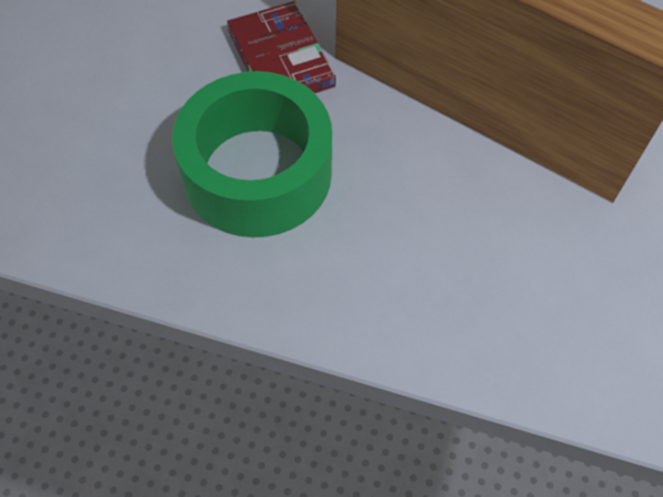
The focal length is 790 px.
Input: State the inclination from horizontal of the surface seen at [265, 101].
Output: 90 degrees
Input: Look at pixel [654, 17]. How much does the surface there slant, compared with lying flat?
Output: 0 degrees
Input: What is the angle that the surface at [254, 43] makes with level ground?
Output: 0 degrees
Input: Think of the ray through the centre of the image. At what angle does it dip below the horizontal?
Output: 61 degrees
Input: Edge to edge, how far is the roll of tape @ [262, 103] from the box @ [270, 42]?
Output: 0.5 cm
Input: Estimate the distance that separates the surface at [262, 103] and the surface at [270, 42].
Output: 7.7 cm
